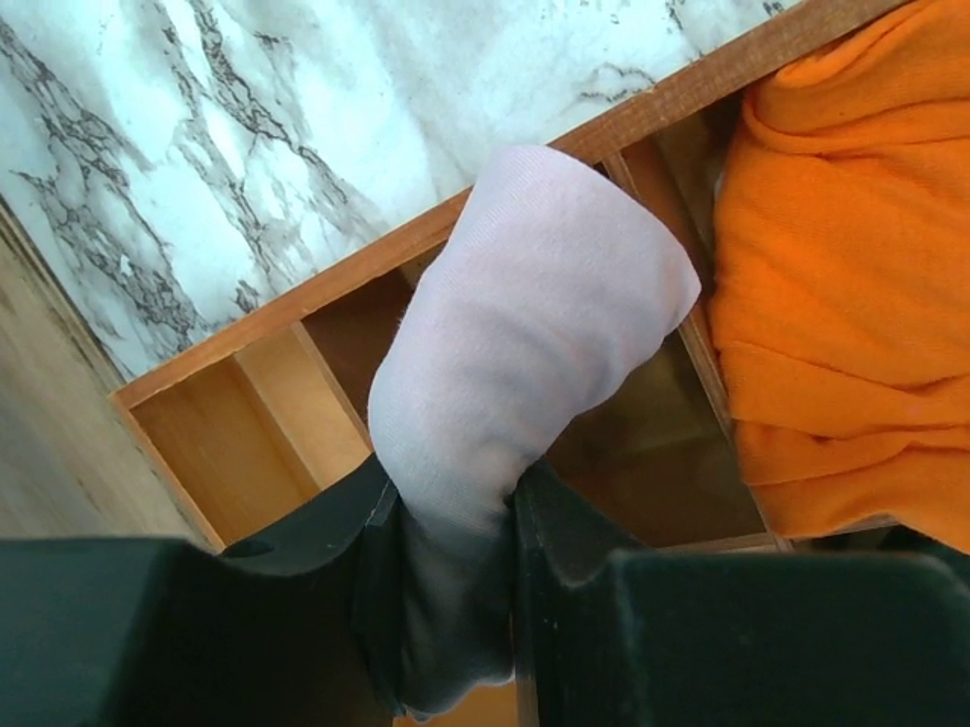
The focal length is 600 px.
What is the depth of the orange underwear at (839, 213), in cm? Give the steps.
Actual size ≈ 7.7 cm
Opposite edges: (839, 41), (839, 529)
Size in the image = 529 - 41 = 488 px
Distance = focal length × actual size / size in the image = 600 × 7.7 / 488 = 9.5 cm
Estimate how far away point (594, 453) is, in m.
0.181
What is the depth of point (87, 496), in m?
0.290
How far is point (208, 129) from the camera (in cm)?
18.7
